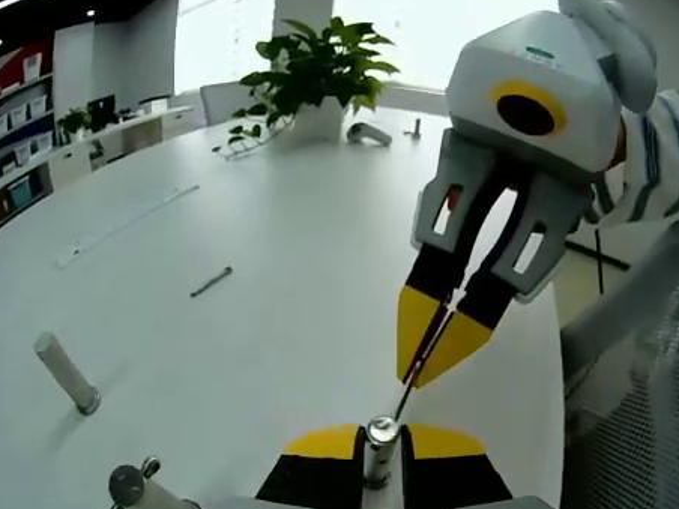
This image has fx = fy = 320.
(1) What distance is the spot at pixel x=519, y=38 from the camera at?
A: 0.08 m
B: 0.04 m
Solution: A
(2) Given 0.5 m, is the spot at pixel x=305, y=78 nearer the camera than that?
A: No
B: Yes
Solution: A
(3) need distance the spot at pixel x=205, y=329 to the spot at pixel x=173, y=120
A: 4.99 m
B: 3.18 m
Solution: B
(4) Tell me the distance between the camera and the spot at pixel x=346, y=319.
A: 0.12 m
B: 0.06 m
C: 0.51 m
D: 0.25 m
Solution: D
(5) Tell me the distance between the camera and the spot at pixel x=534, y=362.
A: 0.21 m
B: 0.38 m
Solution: A
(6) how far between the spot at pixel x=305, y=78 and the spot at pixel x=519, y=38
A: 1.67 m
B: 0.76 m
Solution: B
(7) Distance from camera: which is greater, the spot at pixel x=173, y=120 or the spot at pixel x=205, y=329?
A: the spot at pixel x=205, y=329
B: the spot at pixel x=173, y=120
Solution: B
